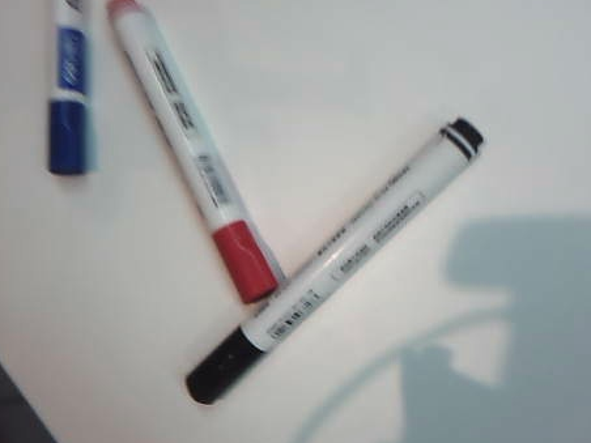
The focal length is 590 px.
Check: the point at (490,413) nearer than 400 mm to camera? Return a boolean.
true

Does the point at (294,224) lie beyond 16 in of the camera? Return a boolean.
false

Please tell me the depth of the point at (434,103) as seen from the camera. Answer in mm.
233 mm from the camera.

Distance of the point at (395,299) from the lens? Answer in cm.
The point at (395,299) sits about 22.7 cm away.

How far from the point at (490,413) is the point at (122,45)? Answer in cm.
Close to 21.1 cm.

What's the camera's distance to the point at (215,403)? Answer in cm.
Roughly 23.9 cm.

